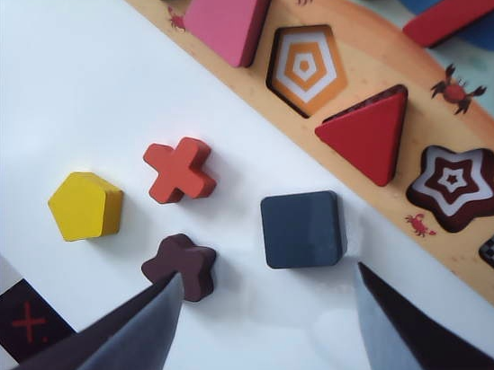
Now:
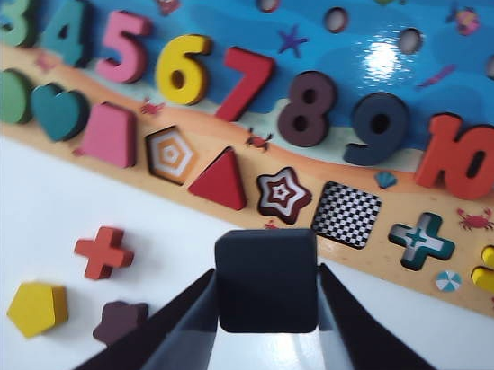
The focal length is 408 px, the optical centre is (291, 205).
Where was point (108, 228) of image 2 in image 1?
[193, 141]
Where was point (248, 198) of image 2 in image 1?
[400, 171]
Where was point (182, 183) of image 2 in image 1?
[308, 115]
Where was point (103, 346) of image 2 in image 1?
[151, 280]
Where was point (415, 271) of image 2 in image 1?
out of view
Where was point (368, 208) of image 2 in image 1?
out of view
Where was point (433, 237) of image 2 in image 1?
out of view
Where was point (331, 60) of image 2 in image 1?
out of view
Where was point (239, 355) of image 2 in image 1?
[310, 361]
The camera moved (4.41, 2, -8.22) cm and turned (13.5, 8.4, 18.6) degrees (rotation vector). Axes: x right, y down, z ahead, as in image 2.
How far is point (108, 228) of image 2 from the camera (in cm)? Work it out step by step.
Same point in image 1: (193, 141)
Lens distortion: small
Without the rotation = (193, 141) rotated by (-13.5, -8.4, -18.6) degrees = (127, 282)
Disparity in y = 282 - 228 = 54 px
Pixels from centre = 282 - 205 = 77 px
Depth = (focal length × move down - pixels from centre × move ahead) / disparity = (408 × 2 - 77 × (-8.22)) / 54 = (816 - (-632.94)) / 54 = 1448.94 / 54 = 26.8 cm
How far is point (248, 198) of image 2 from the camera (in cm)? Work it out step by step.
Same point in image 1: (400, 171)
Lens distortion: small
Without the rotation = (400, 171) rotated by (-13.5, -8.4, -18.6) degrees = (338, 243)
Disparity in x = 338 - 248 = 90 px
Pixels from centre = 338 - 291 = 47 px
Depth = (focal length × move right - pixels from centre × move ahead) / disparity = (408 × 4.41 - 47 × (-8.22)) / 90 = (1799.28 - (-386.34)) / 90 = 2185.62 / 90 = 24.3 cm
